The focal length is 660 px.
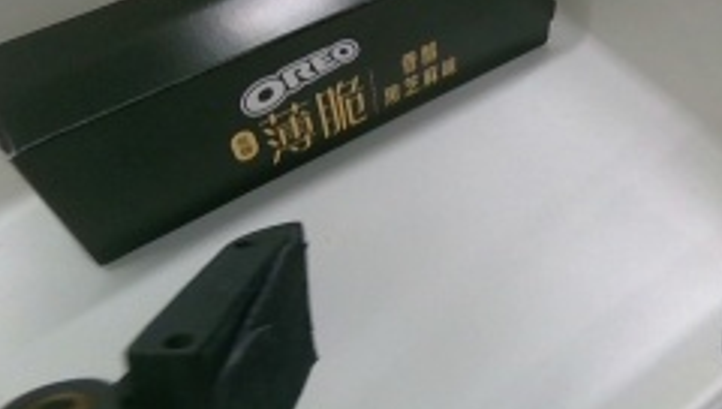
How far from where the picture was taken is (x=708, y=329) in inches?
7.29

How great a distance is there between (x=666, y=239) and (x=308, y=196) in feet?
0.404

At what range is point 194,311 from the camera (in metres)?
0.078

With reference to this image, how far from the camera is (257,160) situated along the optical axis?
22.8 centimetres

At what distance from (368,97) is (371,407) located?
0.106 m

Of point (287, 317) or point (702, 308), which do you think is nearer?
point (287, 317)

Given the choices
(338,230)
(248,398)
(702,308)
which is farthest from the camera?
(338,230)

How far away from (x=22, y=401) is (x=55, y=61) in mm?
158

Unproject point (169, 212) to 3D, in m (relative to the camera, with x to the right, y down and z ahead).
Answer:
(-0.061, 0.003, 0.224)

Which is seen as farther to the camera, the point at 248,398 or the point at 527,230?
the point at 527,230

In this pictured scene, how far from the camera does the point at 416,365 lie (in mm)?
193

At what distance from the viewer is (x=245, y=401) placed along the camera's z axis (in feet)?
0.254

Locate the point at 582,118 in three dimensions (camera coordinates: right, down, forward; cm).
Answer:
(8.4, -3.3, 23.9)

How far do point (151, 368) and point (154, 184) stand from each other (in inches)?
5.95

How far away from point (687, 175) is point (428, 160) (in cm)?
9.3

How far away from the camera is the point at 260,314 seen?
0.083 m

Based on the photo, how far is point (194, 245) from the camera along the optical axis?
22.8 centimetres

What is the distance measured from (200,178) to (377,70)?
6.9 cm

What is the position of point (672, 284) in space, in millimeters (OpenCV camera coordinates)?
(99, 25, 196)

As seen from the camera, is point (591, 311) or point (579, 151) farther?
point (579, 151)

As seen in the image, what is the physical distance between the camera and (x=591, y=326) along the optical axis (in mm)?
192

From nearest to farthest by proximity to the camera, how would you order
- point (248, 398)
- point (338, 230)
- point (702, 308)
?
point (248, 398)
point (702, 308)
point (338, 230)

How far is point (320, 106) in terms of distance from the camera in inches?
8.89
